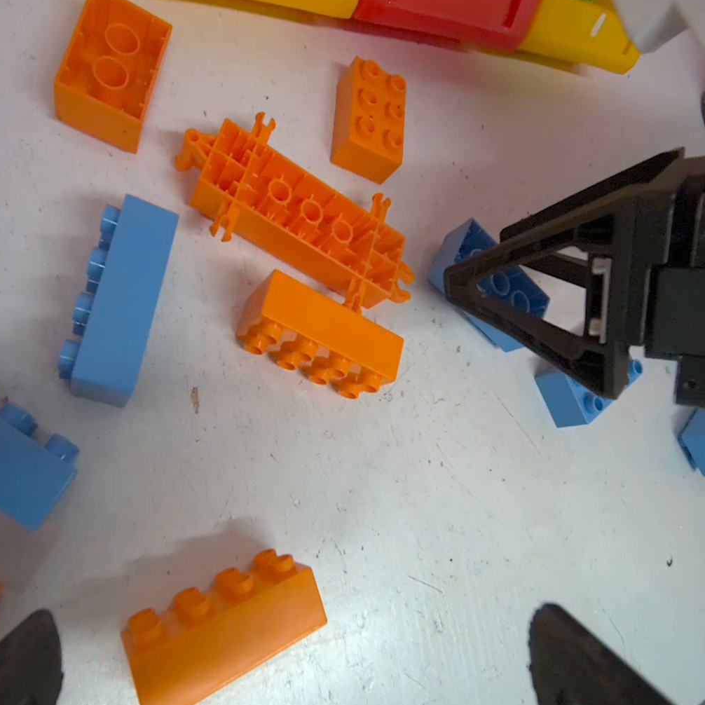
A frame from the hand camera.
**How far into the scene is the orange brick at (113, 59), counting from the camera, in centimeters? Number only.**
18.2

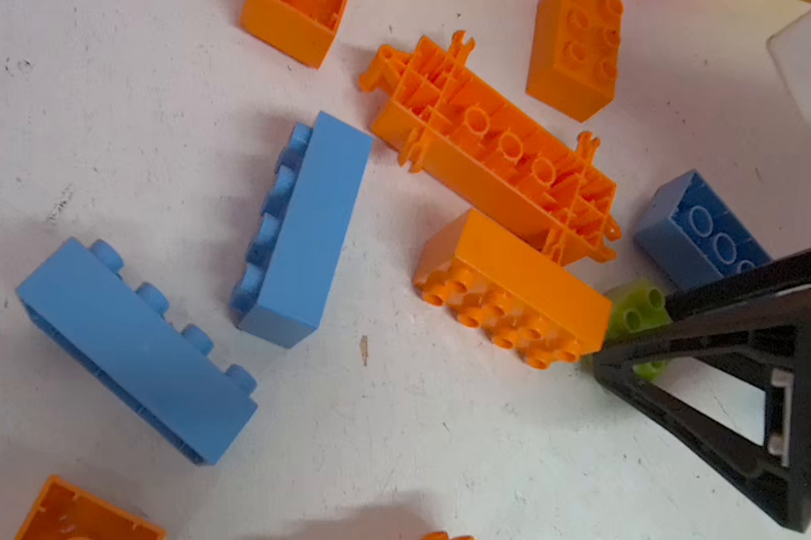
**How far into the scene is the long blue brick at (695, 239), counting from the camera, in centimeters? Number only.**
25.8

